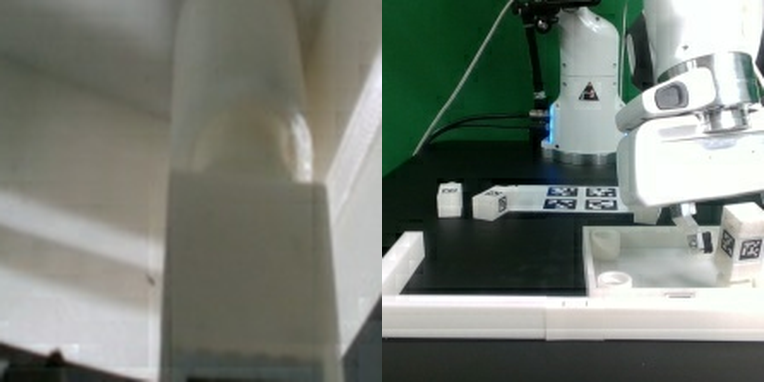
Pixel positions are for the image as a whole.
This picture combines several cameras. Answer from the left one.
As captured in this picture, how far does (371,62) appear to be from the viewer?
0.10 metres

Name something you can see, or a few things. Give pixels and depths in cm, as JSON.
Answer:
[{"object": "leg", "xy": [249, 182], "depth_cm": 8.6}]

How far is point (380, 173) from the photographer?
0.11 m

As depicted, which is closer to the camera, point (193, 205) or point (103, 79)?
point (193, 205)

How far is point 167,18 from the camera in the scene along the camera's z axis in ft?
0.39

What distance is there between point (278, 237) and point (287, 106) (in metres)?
0.02

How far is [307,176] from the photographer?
0.10 meters

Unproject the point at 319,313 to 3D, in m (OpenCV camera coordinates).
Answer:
(0.022, 0.012, 0.078)

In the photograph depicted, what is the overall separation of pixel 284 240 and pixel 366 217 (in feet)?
0.13

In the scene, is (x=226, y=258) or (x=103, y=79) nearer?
(x=226, y=258)

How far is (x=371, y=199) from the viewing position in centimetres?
11.0

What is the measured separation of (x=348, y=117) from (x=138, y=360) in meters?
0.07

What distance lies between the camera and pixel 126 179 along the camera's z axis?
0.391 ft

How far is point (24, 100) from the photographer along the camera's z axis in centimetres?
11.9

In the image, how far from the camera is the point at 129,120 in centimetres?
12.6

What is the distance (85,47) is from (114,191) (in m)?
0.02

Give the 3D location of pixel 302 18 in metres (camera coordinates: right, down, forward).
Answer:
(0.029, -0.025, 0.117)

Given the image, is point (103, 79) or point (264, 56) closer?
point (264, 56)
